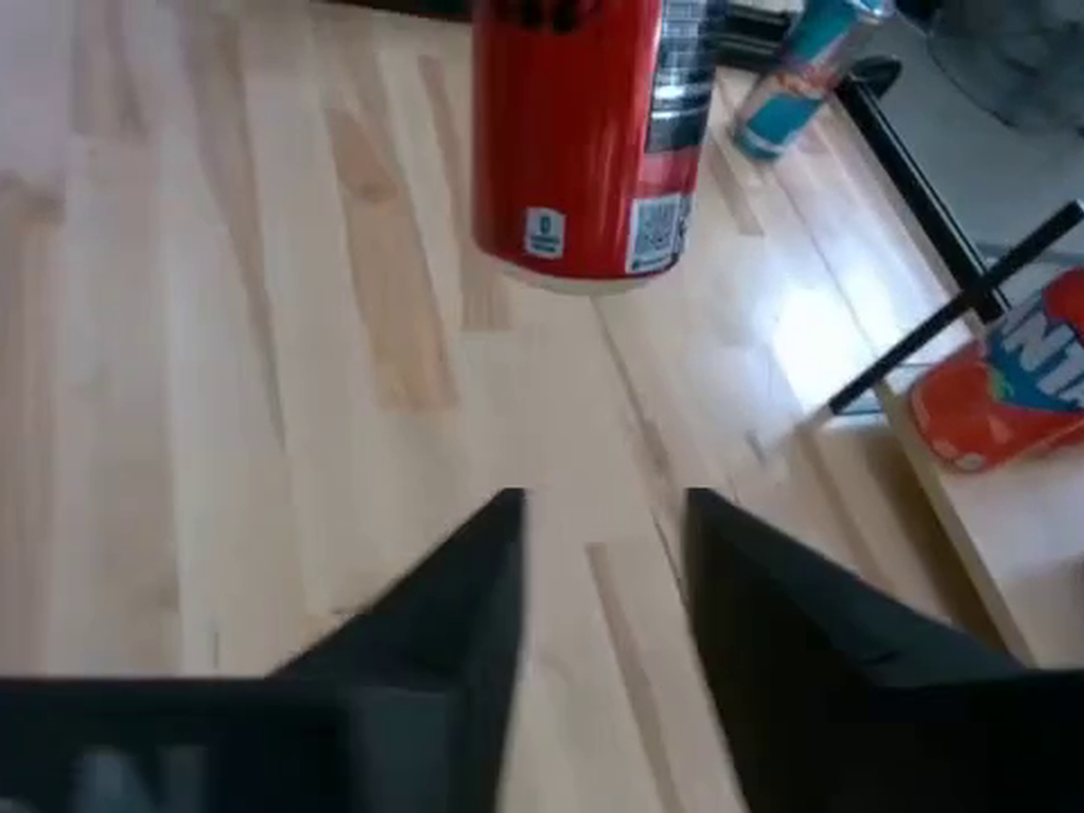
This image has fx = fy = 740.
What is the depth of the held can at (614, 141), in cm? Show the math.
Physical size ≈ 6.0 cm
Opposite edges: (473, 141), (703, 141)
Size in the image = 703 − 473 = 230 px
Distance from the camera = focal length × physical size / size in the image = 740 × 6.0 / 230 = 19.3 cm
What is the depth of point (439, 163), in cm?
46.3
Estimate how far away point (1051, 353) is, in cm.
34.0
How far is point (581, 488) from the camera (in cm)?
37.6
